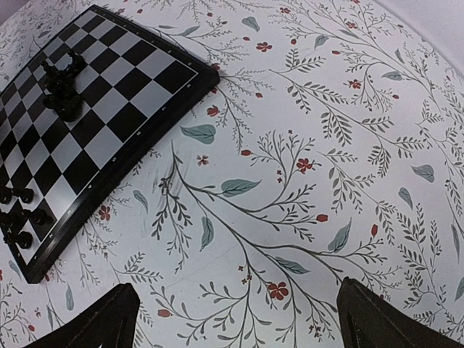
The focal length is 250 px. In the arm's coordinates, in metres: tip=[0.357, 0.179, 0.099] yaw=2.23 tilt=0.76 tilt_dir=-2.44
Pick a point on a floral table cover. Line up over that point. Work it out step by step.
Floral table cover: at (313, 173)
Where the gripper would land: (240, 276)
Error right in the picture ≈ 0.064 m
Error up in the picture ≈ 0.082 m
Picture right, in the arm's axes = (cos(yaw), sin(yaw)) = (cos(2.23), sin(2.23)) = (-0.612, 0.790)
Picture up, in the arm's axes = (-sin(yaw), cos(yaw)) = (-0.790, -0.612)
Move = error right * picture right + error up * picture up = 0.064 * (-0.612, 0.790) + 0.082 * (-0.790, -0.612) = (-0.104, 0.000) m
Target = tip + move = (0.357, 0.179) + (-0.104, 0.000) = (0.253, 0.179) m
Distance to move = sqrt((-0.104)^2 + 0.000^2) = 0.104 m
Lined up already (within 0.02 m)? 0.104 >= 0.02, so no
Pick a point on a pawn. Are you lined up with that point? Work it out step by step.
Pawn: at (38, 217)
Where the gripper would land: (240, 276)
Error right in the picture ≈ -0.188 m
Error up in the picture ≈ 0.041 m
Picture right, in the arm's axes = (cos(yaw), sin(yaw)) = (cos(2.23), sin(2.23)) = (-0.612, 0.790)
Picture up, in the arm's axes = (-sin(yaw), cos(yaw)) = (-0.790, -0.612)
Move = error right * picture right + error up * picture up = -0.188 * (-0.612, 0.790) + 0.041 * (-0.790, -0.612) = (0.083, -0.174) m
Target = tip + move = (0.357, 0.179) + (0.083, -0.174) = (0.440, 0.005) m
Distance to move = sqrt(0.083^2 + (-0.174)^2) = 0.193 m
Lined up (within 0.02 m)? 0.193 >= 0.02, so no
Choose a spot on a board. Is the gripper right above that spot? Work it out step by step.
Board: at (139, 83)
Where the gripper would land: (240, 276)
Error right in the picture ≈ -0.095 m
Error up in the picture ≈ 0.176 m
Picture right, in the arm's axes = (cos(yaw), sin(yaw)) = (cos(2.23), sin(2.23)) = (-0.612, 0.790)
Picture up, in the arm's axes = (-sin(yaw), cos(yaw)) = (-0.790, -0.612)
Move = error right * picture right + error up * picture up = -0.095 * (-0.612, 0.790) + 0.176 * (-0.790, -0.612) = (-0.081, -0.183) m
Target = tip + move = (0.357, 0.179) + (-0.081, -0.183) = (0.276, -0.004) m
Distance to move = sqrt((-0.081)^2 + (-0.183)^2) = 0.200 m
Lined up (within 0.02 m)? 0.200 >= 0.02, so no
